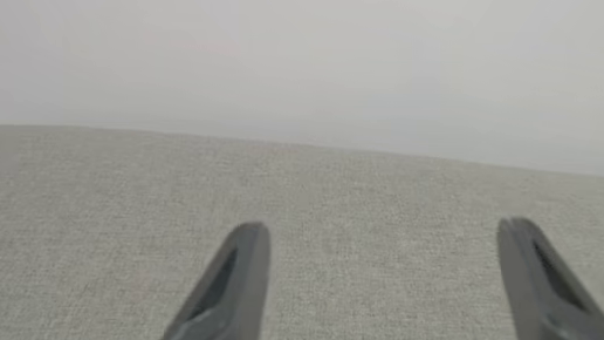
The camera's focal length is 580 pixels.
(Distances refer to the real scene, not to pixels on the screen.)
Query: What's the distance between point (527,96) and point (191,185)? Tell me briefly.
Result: That's roughly 15.0 inches.
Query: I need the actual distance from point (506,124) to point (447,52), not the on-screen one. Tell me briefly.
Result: Best guess: 4.4 inches.
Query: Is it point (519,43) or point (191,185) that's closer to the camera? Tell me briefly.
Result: Point (191,185) is the nearer one.
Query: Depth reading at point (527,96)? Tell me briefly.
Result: I'd estimate 23.4 inches.
